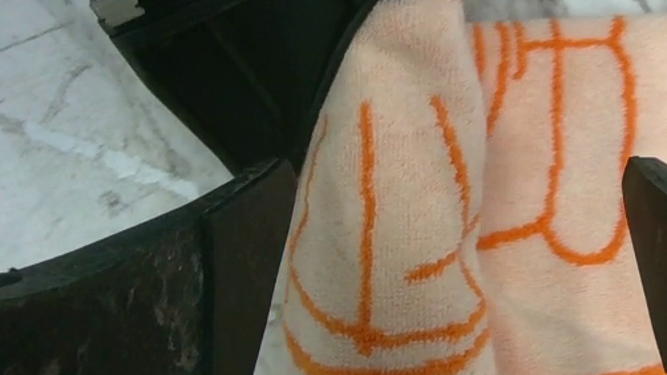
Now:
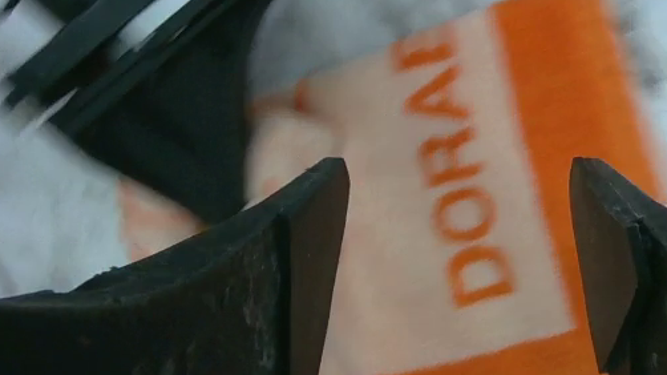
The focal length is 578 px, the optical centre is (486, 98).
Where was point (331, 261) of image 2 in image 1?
on the gripper
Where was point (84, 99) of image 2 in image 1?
moved
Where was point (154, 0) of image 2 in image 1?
moved
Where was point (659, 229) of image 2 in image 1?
on the gripper
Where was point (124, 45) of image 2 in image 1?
moved
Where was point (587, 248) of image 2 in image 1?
on the gripper
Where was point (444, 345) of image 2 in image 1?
out of view
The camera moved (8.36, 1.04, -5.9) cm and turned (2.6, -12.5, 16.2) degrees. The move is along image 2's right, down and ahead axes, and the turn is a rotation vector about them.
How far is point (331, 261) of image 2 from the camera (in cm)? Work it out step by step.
In image 1: it moves with the camera, so can't triangulate
Depth by eye: about 13.2 cm
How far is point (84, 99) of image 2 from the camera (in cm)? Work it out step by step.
In image 1: it moved, so can't triangulate
Depth by eye: about 20.0 cm
